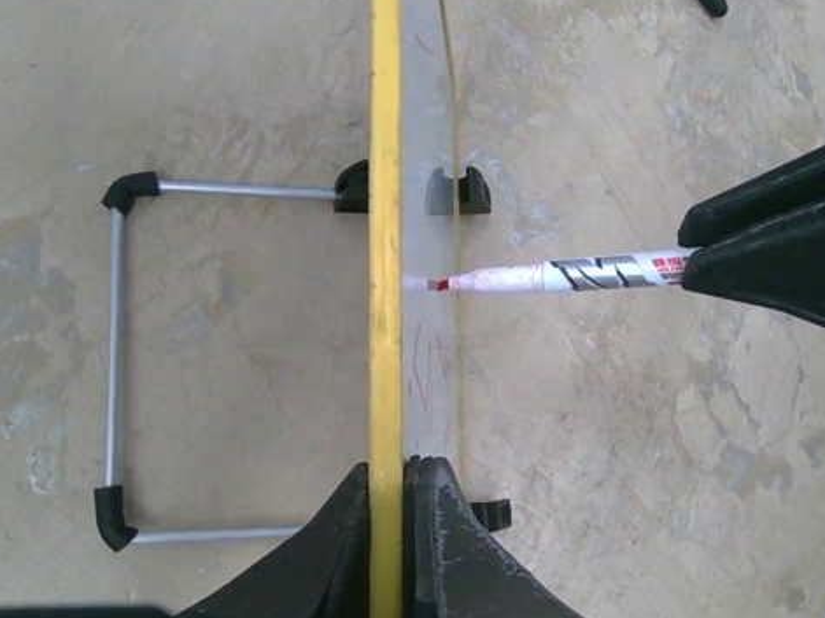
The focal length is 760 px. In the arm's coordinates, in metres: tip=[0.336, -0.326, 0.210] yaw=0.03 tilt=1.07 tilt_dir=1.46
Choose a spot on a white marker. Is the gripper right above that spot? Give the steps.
White marker: at (641, 270)
Going straight down, the gripper lands at: (318, 490)
Offset right in the image ≈ 0.076 m
Offset up in the image ≈ 0.059 m
Image right, in the arm's axes = (cos(yaw), sin(yaw)) = (cos(0.03), sin(0.03)) = (1.000, 0.030)
Image up, in the arm's axes = (-sin(yaw), cos(yaw)) = (-0.030, 1.000)
Move = offset right · image right + offset up · image up = 0.076 · (1.000, 0.030) + 0.059 · (-0.030, 1.000) = (0.074, 0.061) m
New position = tip + move = (0.336, -0.326) + (0.074, 0.061) = (0.410, -0.265) m
Length of the move = √(0.074² + 0.061²) = 0.096 m
Lined up (within 0.02 m)? 0.096 ≥ 0.02, so no
